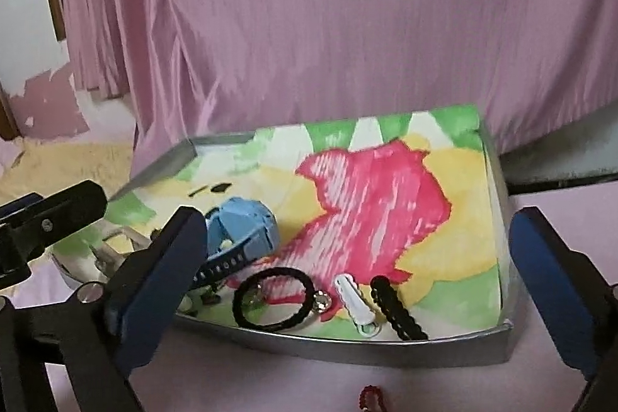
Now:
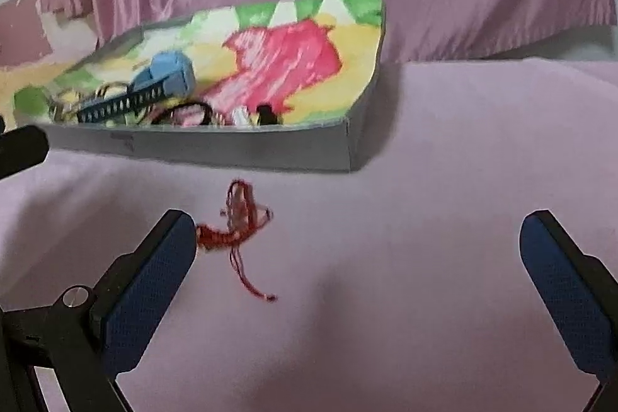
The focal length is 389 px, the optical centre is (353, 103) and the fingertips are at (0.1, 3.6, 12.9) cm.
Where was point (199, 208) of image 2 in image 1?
out of view
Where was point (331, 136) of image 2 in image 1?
[489, 342]
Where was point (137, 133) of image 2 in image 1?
[228, 333]
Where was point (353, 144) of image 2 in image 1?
[509, 339]
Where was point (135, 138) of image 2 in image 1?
[226, 337]
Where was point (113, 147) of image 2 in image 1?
[193, 335]
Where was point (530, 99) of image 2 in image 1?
out of view
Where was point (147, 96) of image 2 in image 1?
[226, 265]
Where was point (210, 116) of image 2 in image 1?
[312, 294]
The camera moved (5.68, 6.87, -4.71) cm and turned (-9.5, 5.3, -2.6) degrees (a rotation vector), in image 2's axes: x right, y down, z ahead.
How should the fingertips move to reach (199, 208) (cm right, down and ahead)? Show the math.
Match in image 1: out of view, so can't triangulate
Depth ≈ 21.3 cm
Right of the camera ≈ -9.2 cm
Down from the camera ≈ 6.2 cm
Offset = (right, down, depth) − fingertips = (-9.2, 6.2, 21.3) − (0.1, 3.6, 12.9) = (-9.3, 2.6, 8.4) cm
Is that point where the fingertips would close? no
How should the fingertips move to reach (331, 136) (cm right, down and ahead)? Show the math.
Match in image 1: (489, 342)
Lens distortion: too large to triangulate
Depth ≈ 21.5 cm
Right of the camera = (x − centre x) × depth ÷ focal length = (331 − 353) × 21.5 ÷ 389 = -1.2 cm
Down from the camera = (y − centre y) × depth ÷ focal length = (136 − 103) × 21.5 ÷ 389 = 1.8 cm
Offset = (right, down, depth) − fingertips = (-1.2, 1.8, 21.5) − (0.1, 3.6, 12.9) = (-1.3, -1.8, 8.6) cm
Is that point where the fingertips would close? no
